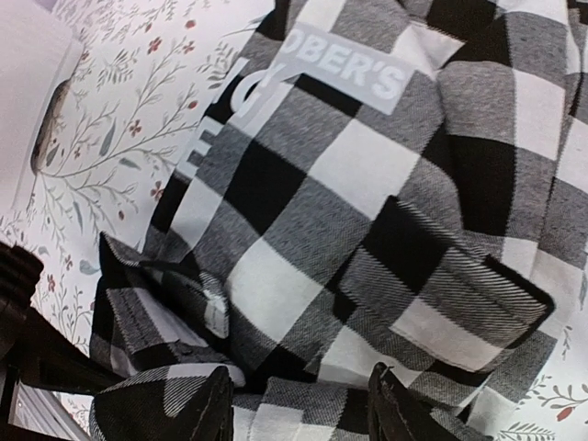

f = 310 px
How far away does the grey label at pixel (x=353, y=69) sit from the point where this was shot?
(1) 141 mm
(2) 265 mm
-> 1
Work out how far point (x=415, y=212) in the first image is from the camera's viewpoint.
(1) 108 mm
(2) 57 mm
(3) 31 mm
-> 1
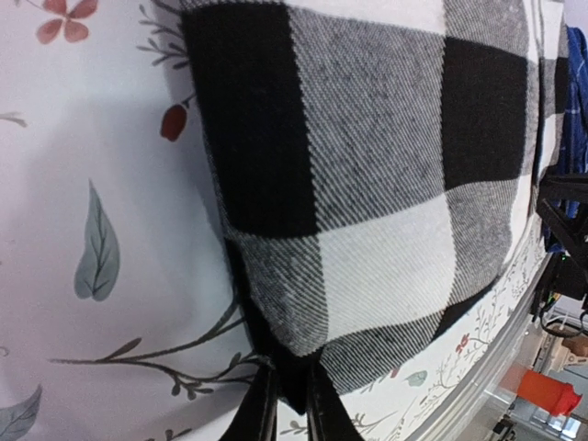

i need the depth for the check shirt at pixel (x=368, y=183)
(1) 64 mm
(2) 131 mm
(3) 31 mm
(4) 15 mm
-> 1
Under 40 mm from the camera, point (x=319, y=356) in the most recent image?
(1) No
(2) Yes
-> 1
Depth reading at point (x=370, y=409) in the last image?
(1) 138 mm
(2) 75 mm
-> 1
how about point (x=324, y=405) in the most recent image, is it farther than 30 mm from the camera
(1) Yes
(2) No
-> 1
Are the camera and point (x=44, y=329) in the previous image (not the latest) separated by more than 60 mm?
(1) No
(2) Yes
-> 2
